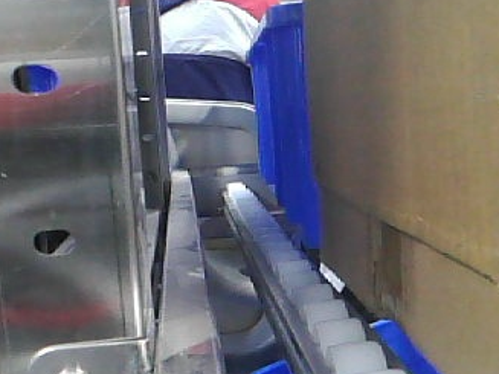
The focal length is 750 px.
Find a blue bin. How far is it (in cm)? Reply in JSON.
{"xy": [278, 70], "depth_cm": 61.6}
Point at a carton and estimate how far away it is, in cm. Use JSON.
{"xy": [495, 35], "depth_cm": 20.9}
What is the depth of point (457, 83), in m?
0.239
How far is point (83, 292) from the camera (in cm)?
23.5
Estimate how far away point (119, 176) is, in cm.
22.3
